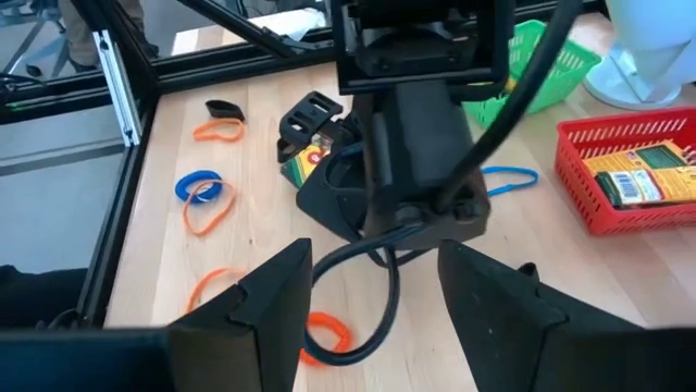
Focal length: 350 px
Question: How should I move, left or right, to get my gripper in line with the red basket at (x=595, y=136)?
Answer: Should be right.

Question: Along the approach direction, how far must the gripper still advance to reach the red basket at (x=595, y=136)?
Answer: It's 26.6 cm.

